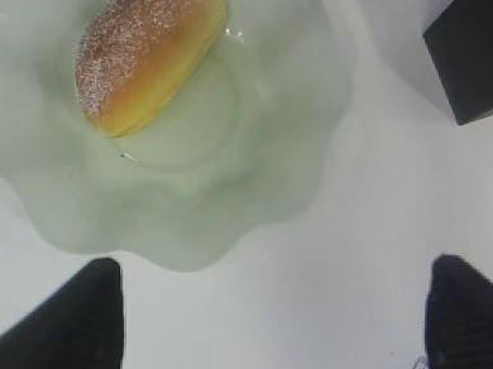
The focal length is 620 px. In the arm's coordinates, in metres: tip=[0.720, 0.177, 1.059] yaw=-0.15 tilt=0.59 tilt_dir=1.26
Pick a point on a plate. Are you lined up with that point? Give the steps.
Plate: pixel (51, 197)
Spot straight below the gripper: (222, 279)
Offset right in the picture ≈ -0.100 m
Offset up in the picture ≈ 0.046 m
Picture right, in the arm's axes = (cos(yaw), sin(yaw)) = (cos(-0.15), sin(-0.15)) = (0.989, -0.149)
Picture up, in the arm's axes = (-sin(yaw), cos(yaw)) = (0.149, 0.989)
Move = offset right × picture right + offset up × picture up = -0.100 × (0.989, -0.149) + 0.046 × (0.149, 0.989) = (-0.092, 0.060) m
New position = tip + move = (0.720, 0.177) + (-0.092, 0.060) = (0.628, 0.237) m
Length of the move = √((-0.092)² + 0.060²) = 0.110 m
Lined up (within 0.02 m)? 0.110 ≥ 0.02, so no
